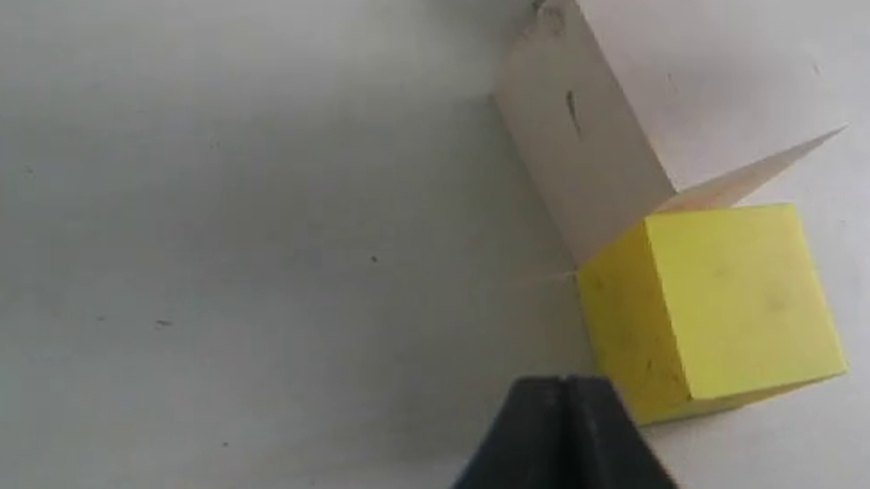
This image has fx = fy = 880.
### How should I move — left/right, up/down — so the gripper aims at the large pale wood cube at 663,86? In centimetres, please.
right by 3.0 cm, then up by 1.1 cm

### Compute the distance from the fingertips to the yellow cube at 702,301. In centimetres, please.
approximately 16.2 cm

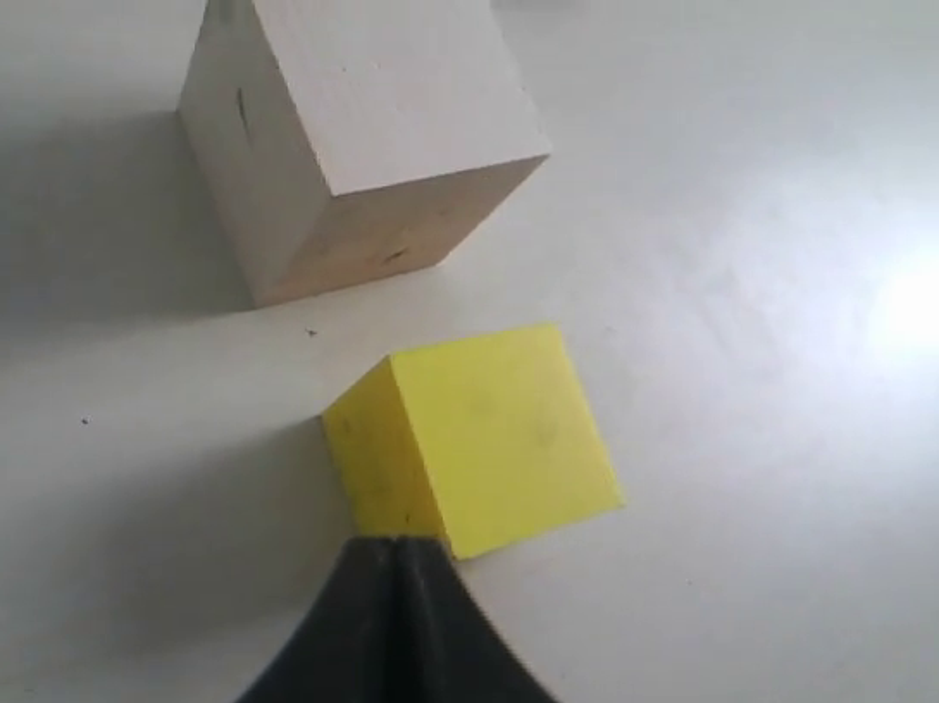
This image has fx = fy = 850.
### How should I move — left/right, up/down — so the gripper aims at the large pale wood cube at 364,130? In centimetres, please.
left by 1.0 cm, then up by 5.3 cm

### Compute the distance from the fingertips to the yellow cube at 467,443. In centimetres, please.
approximately 11.8 cm

